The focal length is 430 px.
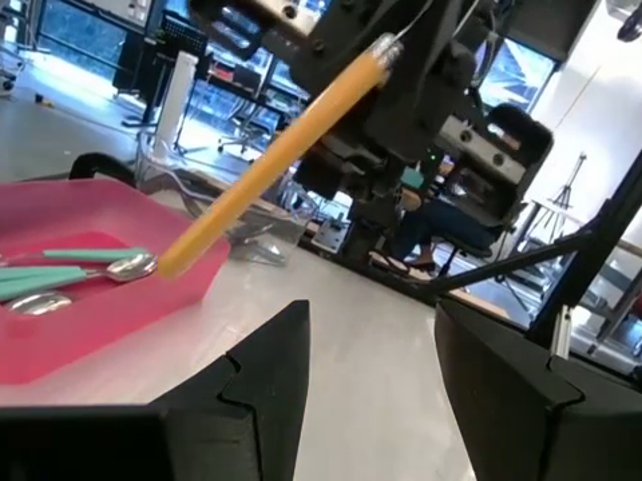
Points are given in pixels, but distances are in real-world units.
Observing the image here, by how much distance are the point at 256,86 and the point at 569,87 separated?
2.88 m

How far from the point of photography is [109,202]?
0.53 metres

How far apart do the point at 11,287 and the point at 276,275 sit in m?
0.33

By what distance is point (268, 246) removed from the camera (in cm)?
68.2

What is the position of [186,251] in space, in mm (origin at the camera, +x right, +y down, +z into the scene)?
(-41, 4, 133)

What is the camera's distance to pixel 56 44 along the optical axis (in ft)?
13.51

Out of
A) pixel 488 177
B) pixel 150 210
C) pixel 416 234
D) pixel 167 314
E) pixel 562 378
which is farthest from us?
pixel 416 234

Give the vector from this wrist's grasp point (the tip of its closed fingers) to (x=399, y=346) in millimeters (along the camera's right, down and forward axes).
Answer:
(94, 125, 479)

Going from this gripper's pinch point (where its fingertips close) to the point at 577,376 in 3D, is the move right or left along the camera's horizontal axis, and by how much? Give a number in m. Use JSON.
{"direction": "right", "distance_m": 0.026}

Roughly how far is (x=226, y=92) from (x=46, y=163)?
1644 millimetres

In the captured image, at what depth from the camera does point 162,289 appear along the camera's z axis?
0.41 metres

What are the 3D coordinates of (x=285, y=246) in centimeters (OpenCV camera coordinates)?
(-5.7, 1.0, 70.7)

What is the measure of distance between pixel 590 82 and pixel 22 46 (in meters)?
5.17

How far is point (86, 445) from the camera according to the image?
1.42 inches

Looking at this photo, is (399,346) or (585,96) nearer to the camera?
(399,346)

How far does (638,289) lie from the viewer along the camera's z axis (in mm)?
3380

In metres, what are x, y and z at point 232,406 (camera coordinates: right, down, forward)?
(-0.012, 0.022, 0.058)

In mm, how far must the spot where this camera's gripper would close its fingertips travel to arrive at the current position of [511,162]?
148

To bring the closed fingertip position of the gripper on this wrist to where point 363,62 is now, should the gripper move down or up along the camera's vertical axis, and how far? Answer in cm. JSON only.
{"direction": "up", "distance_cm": 7.6}

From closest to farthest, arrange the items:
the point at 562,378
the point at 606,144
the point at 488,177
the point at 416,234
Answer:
the point at 562,378, the point at 488,177, the point at 416,234, the point at 606,144

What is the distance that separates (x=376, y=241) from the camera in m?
0.79

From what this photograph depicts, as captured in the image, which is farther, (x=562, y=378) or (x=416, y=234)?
(x=416, y=234)

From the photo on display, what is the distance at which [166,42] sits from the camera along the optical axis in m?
3.70

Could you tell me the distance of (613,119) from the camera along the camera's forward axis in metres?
3.83

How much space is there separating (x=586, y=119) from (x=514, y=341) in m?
4.67

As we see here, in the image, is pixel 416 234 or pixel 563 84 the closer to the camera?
pixel 416 234

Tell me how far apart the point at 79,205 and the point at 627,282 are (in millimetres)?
4067
